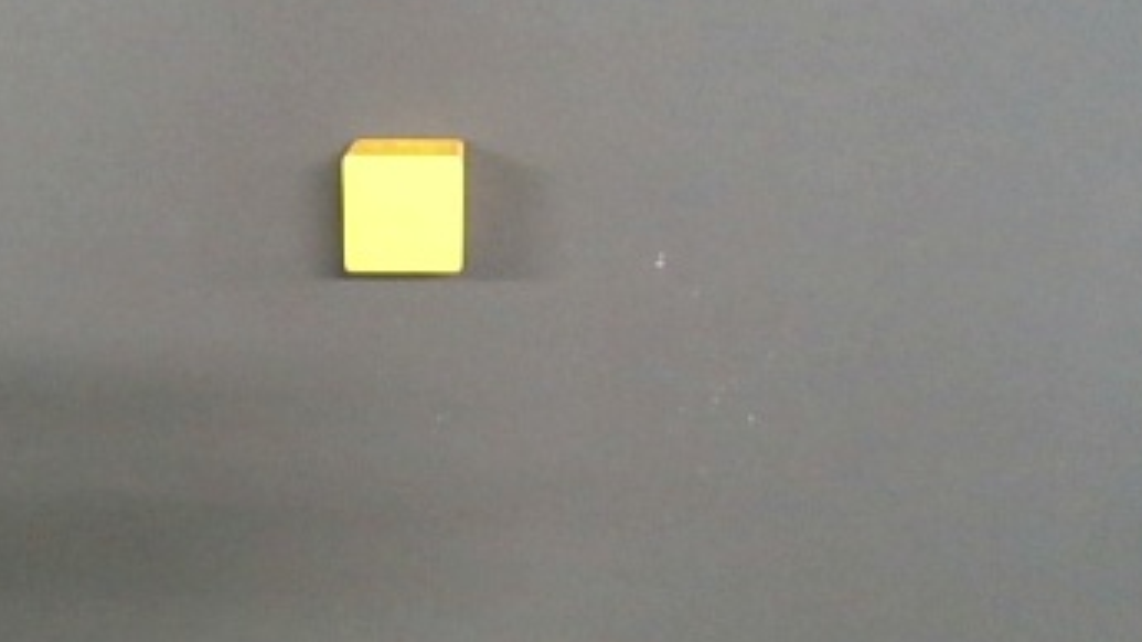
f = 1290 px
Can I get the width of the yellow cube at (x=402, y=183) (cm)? ~4.8 centimetres
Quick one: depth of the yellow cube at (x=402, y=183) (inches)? ~21.0 inches
